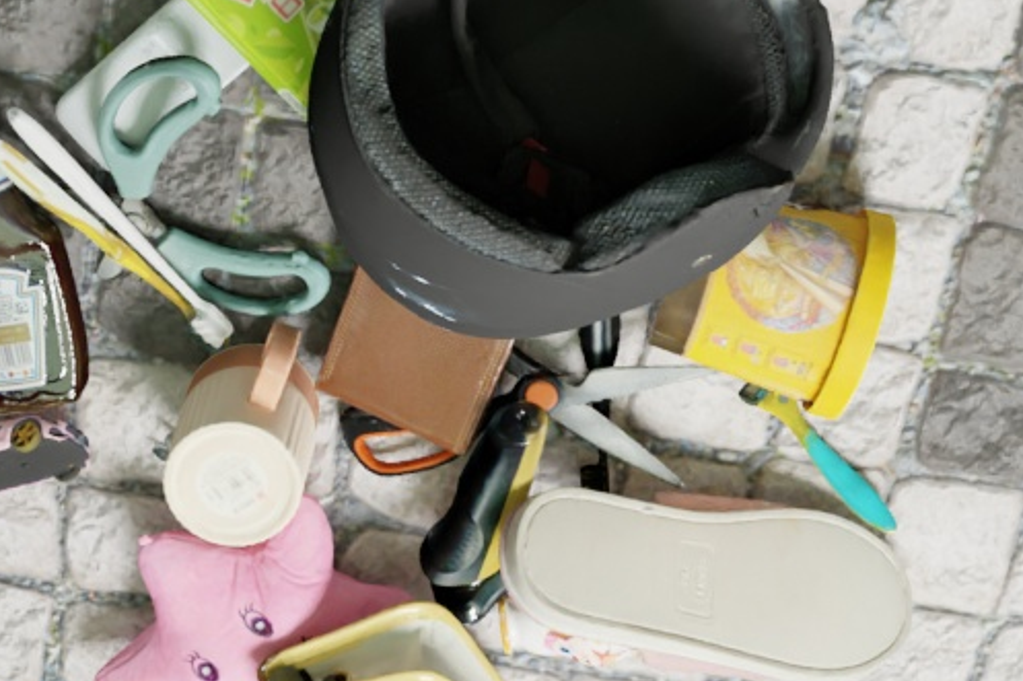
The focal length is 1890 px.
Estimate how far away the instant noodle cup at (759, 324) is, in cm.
105.0
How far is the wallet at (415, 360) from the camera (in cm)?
107.8
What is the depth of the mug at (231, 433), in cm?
108.8
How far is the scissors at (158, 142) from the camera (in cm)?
106.2
